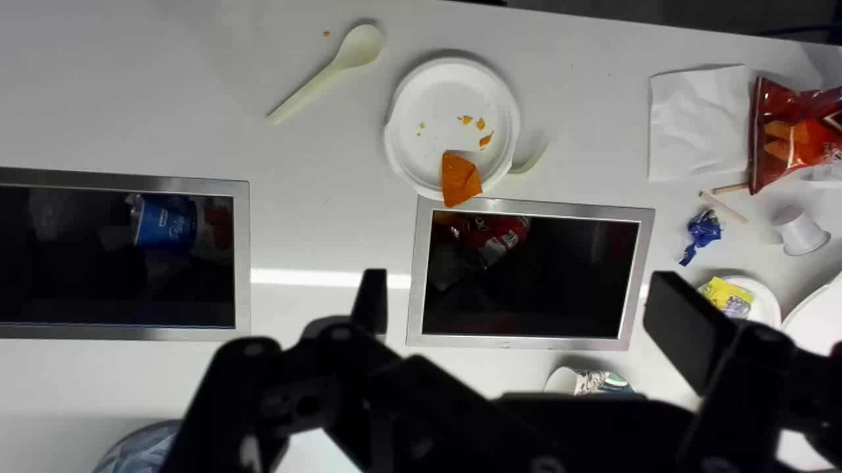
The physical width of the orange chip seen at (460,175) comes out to 4 cm.
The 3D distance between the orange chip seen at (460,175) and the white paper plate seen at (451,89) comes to 9 cm.
